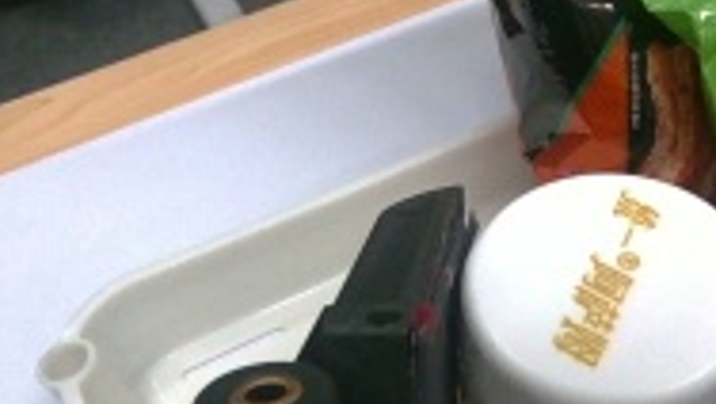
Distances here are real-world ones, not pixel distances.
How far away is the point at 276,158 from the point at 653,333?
286mm

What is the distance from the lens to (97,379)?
254mm

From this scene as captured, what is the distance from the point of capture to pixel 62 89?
45.3 cm

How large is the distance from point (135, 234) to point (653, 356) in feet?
0.939

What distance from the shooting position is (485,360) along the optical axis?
0.083 meters

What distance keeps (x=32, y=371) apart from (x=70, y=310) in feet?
0.083

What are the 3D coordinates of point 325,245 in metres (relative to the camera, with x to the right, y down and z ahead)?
(-0.010, 0.015, 0.290)

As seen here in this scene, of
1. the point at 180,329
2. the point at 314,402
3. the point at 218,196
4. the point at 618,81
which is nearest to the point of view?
the point at 314,402

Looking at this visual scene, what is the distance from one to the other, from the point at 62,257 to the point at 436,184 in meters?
0.147

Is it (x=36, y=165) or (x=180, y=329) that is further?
(x=36, y=165)

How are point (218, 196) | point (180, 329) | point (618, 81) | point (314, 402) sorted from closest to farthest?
point (314, 402) → point (618, 81) → point (180, 329) → point (218, 196)

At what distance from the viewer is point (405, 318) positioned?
7.7cm

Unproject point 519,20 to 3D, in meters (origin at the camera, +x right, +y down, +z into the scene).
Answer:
(0.045, -0.050, 0.228)

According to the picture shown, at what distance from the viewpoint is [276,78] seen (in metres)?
0.396

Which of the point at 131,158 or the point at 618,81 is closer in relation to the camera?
the point at 618,81

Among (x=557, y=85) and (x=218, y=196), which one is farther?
(x=218, y=196)

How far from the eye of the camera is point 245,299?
291mm

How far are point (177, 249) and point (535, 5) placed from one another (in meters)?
0.174

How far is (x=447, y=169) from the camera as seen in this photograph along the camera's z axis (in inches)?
11.37

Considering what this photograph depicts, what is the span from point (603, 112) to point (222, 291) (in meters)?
0.138

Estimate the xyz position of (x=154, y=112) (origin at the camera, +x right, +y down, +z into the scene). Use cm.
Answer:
(-9.4, -4.2, 42.6)

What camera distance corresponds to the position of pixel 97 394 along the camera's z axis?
0.830 ft

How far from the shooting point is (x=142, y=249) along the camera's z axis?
0.335 metres
